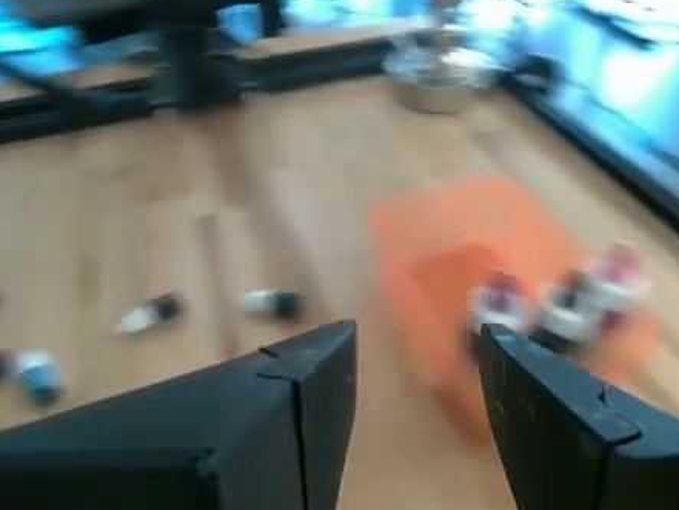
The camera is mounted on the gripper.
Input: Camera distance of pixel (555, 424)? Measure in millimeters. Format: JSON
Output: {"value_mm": 68}
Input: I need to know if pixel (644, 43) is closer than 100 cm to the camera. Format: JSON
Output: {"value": false}
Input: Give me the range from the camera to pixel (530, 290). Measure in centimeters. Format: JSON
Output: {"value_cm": 39.4}
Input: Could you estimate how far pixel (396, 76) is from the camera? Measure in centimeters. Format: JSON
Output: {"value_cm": 62.5}
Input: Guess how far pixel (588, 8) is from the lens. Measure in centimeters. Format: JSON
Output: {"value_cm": 307.1}
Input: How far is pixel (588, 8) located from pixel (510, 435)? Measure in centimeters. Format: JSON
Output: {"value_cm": 373.4}
